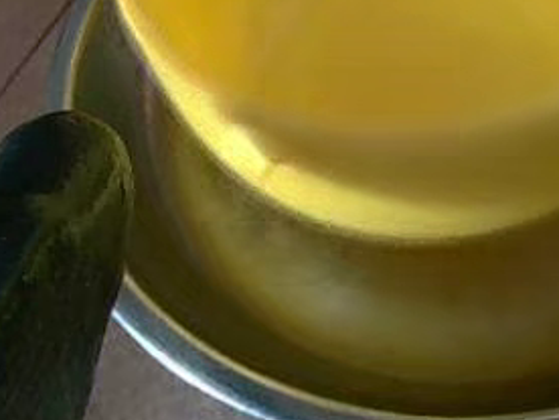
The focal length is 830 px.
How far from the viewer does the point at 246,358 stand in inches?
5.39

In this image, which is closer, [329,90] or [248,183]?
[248,183]

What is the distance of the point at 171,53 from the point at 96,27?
0.052m

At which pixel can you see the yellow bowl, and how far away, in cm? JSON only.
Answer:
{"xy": [495, 43], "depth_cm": 16.0}

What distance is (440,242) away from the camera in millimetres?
137

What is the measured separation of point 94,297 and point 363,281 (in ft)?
0.229

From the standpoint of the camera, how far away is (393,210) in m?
0.124

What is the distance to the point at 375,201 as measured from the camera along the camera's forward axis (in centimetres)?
12.3

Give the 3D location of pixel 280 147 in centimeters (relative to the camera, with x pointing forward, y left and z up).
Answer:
(12.1, 0.0, 0.9)

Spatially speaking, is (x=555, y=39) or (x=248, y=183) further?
(x=555, y=39)

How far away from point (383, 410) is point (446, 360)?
0.79 inches

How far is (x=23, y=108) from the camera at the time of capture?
0.219 m

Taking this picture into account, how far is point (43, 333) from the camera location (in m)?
0.073

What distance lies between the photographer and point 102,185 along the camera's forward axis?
0.089m

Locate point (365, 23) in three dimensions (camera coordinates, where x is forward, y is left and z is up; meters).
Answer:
(0.170, -0.018, 0.040)

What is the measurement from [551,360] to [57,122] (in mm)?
86

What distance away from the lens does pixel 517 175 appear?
0.117m
